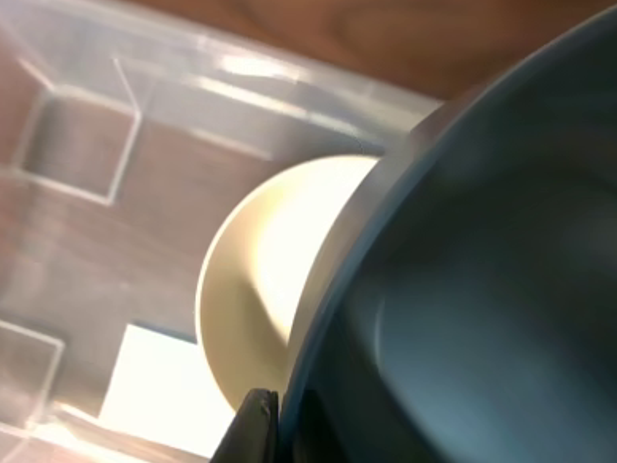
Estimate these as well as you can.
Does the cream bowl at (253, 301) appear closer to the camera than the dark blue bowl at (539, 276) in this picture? no
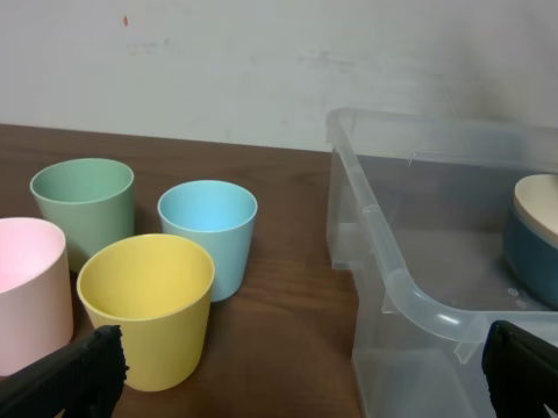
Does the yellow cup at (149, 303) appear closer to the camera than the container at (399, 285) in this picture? no
